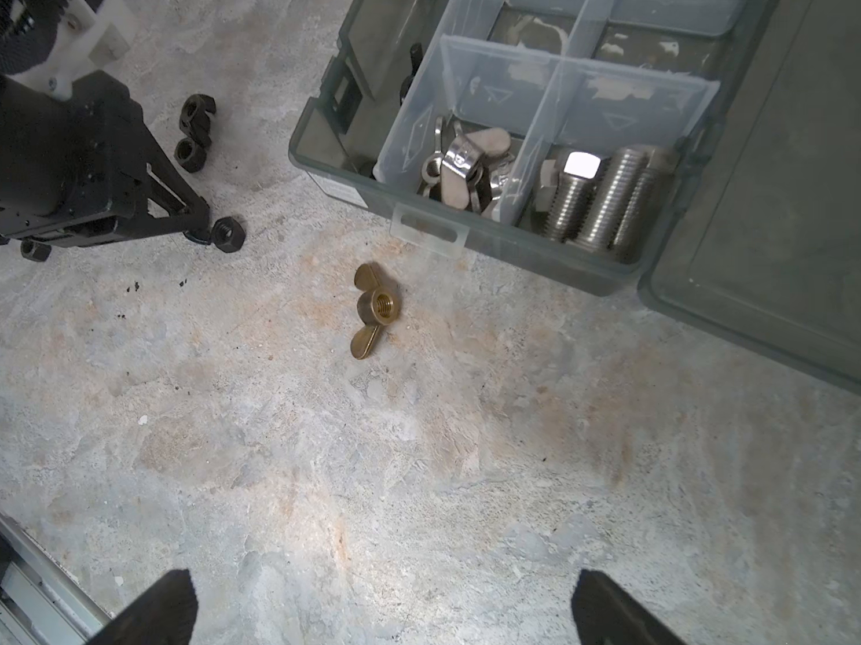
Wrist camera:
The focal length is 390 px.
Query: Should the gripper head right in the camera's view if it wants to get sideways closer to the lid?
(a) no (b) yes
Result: b
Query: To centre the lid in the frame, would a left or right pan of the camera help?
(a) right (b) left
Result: a
